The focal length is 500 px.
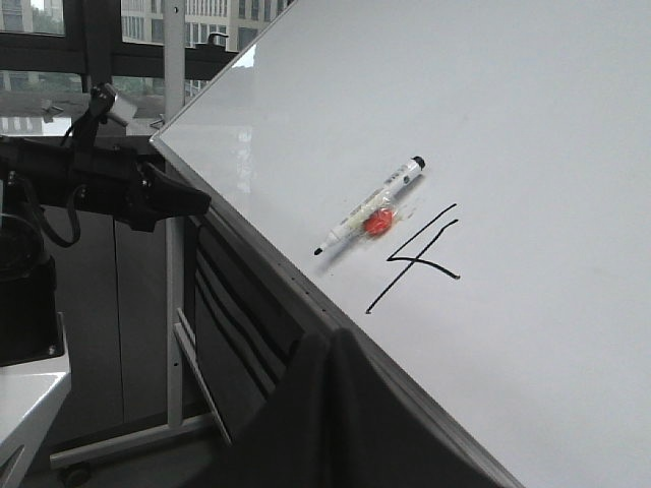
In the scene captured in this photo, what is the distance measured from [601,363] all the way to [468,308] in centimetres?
9.0

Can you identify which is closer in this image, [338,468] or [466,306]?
[338,468]

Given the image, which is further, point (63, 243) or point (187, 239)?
point (187, 239)

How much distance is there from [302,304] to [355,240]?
0.08 metres

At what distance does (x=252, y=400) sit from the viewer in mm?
668

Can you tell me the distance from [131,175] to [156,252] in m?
0.72

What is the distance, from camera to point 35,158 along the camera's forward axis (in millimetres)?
424

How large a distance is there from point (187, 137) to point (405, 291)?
1.985 feet

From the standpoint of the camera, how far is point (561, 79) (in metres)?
0.43

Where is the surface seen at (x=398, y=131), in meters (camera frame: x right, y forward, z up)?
(0.073, 0.531, 0.109)

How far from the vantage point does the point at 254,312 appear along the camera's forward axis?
631 mm

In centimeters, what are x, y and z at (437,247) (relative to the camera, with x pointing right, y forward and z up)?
(8.7, 40.1, -1.1)

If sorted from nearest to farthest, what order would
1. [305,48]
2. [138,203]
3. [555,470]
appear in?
[555,470], [138,203], [305,48]

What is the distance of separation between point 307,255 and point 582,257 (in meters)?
0.25

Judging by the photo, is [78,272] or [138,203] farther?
[78,272]

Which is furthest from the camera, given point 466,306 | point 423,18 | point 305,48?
point 305,48

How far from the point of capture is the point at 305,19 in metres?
0.89

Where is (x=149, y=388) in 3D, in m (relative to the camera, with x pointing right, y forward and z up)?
(-0.451, 1.253, -0.388)

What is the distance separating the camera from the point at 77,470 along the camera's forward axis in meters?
1.24

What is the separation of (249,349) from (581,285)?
45.2 centimetres

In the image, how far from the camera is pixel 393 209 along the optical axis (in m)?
0.46

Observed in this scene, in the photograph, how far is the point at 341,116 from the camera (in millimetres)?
618

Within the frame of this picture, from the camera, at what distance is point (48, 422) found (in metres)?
0.46
